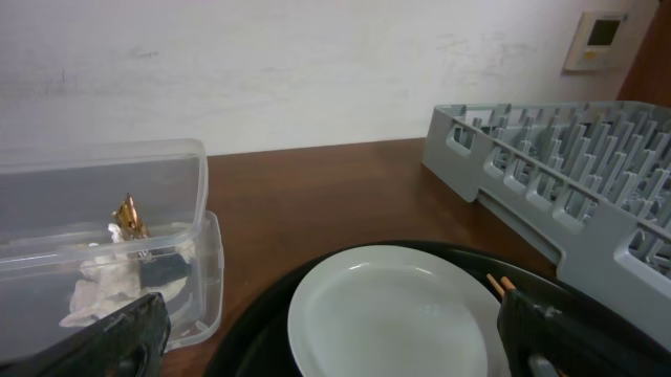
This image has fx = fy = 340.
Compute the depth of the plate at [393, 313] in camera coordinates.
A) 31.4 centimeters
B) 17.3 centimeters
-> A
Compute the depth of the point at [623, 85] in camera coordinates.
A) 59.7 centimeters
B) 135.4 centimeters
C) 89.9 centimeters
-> C
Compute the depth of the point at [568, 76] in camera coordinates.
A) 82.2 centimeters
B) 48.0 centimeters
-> A
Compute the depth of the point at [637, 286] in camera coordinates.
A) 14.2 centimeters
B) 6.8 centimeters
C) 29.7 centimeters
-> C
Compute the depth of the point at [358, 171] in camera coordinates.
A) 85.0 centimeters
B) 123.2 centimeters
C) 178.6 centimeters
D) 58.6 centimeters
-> D
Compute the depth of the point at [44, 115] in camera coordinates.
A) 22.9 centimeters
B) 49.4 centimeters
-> B
